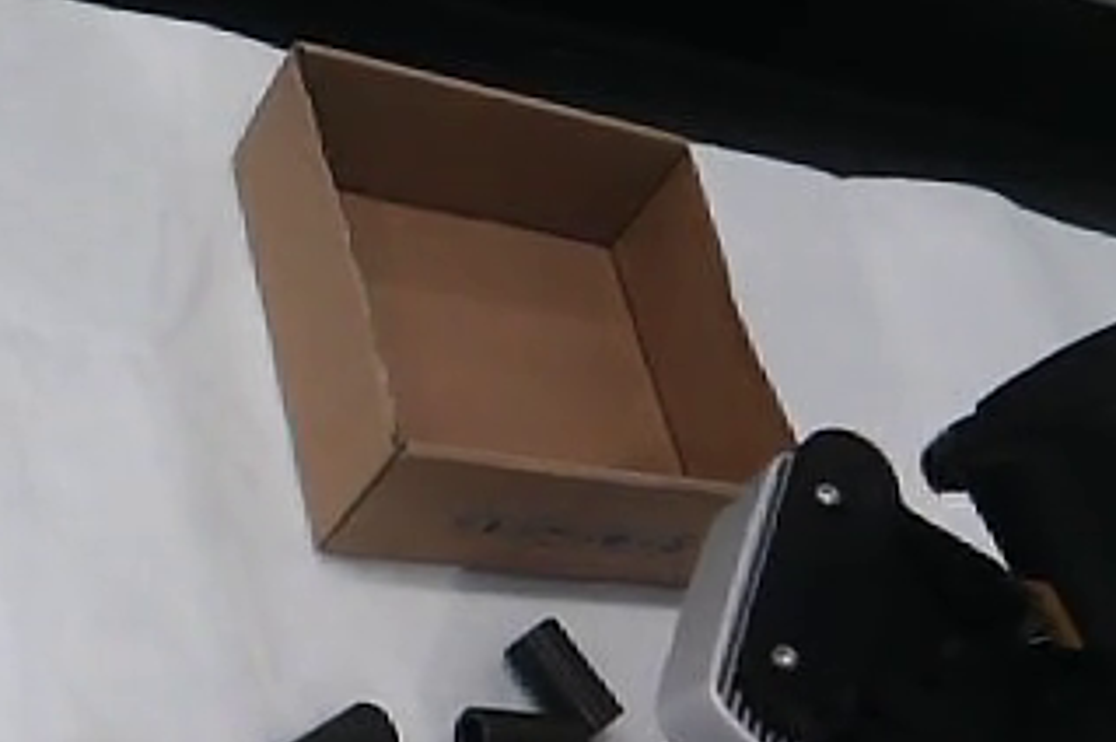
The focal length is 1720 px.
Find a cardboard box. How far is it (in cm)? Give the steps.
Position in the image: (523, 383)
Edge pixels: (263, 293), (750, 346)
Span in pixels = √((750 − 263)² + (346 − 293)²) = 490 px
Real span ≈ 15.0 cm
Depth = focal length × real span ÷ span in pixels = 1720 × 15.0 ÷ 490 = 52.7 cm
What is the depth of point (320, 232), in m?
0.477
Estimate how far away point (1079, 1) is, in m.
0.752
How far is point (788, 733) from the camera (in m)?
0.348
